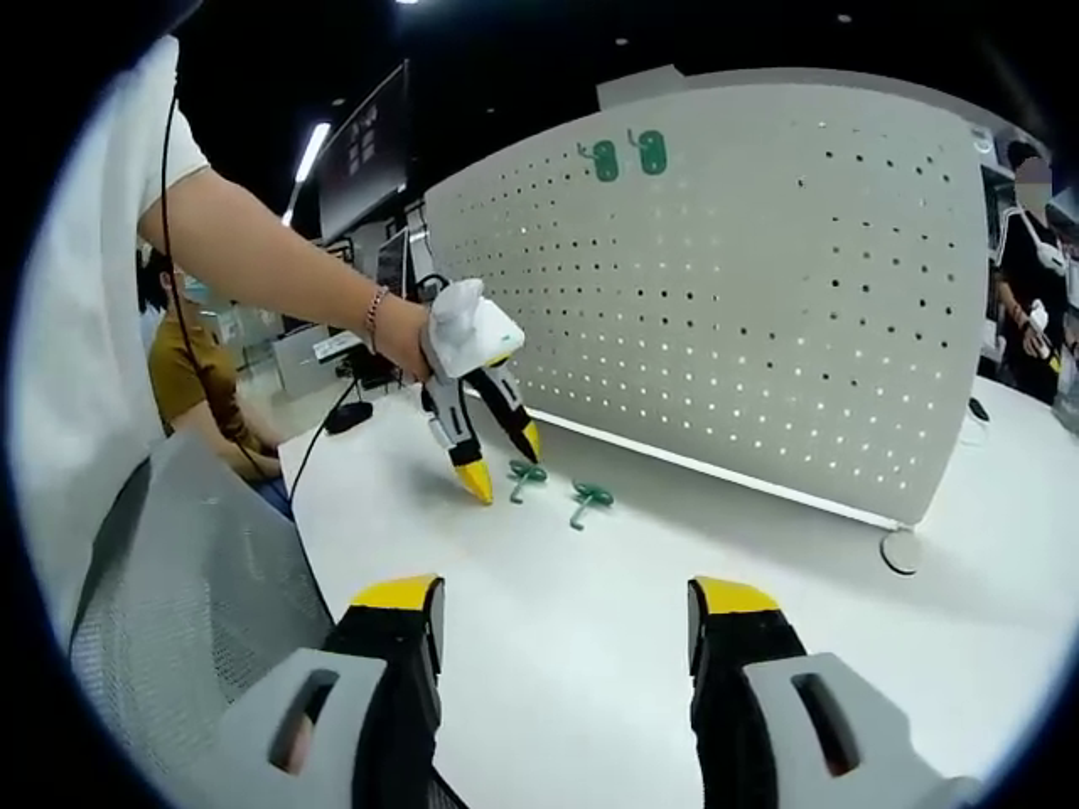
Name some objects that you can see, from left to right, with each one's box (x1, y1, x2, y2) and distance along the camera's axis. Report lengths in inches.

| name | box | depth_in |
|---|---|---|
| black monitor | [315, 62, 410, 241] | 24.8 |
| black computer mouse | [325, 401, 373, 435] | 21.2 |
| black monitor | [376, 229, 410, 297] | 34.4 |
| green hook | [509, 458, 548, 504] | 14.9 |
| green hook | [570, 482, 614, 531] | 13.1 |
| green hook | [577, 140, 619, 182] | 11.0 |

